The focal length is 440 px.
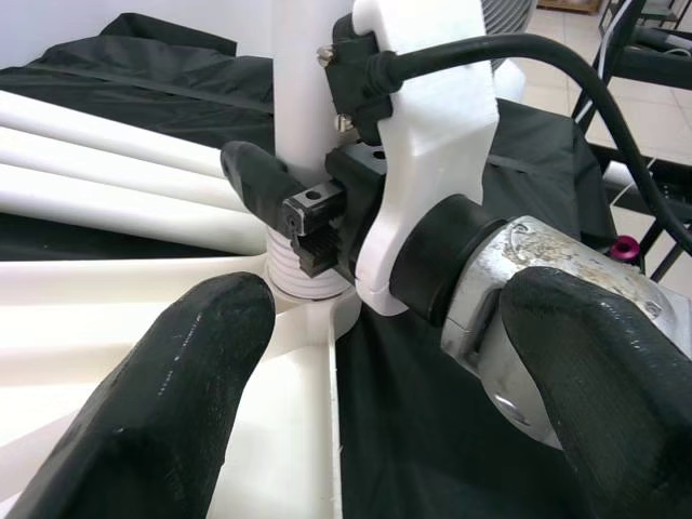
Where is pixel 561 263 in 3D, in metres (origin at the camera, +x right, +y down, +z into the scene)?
(0.064, 0.001, 0.133)

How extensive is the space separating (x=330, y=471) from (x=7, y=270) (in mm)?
188

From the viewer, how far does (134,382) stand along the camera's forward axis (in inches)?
2.36

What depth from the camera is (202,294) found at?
8.1 cm

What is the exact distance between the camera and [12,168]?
268mm

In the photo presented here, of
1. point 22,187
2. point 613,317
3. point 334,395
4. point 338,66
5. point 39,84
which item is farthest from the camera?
point 39,84

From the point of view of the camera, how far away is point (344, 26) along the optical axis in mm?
121

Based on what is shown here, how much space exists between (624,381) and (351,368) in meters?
0.18

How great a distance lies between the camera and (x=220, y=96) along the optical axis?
0.47 metres

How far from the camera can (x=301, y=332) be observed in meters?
0.22

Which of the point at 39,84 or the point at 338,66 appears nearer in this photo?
the point at 338,66

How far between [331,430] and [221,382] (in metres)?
0.13

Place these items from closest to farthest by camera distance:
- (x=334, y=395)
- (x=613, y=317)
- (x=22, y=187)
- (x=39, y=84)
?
(x=613, y=317), (x=334, y=395), (x=22, y=187), (x=39, y=84)

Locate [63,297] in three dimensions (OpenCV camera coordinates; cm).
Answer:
(-15.1, 2.0, 22.7)

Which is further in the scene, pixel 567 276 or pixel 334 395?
pixel 334 395

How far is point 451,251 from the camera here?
0.14m

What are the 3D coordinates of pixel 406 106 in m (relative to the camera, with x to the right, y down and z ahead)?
(0.015, -0.042, 0.120)

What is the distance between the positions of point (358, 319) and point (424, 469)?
90mm

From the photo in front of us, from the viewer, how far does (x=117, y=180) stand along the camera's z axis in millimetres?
282

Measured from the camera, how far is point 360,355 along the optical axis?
0.784ft

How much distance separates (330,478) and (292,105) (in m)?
0.15

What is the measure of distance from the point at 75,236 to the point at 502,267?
256 millimetres

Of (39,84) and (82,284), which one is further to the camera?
(39,84)
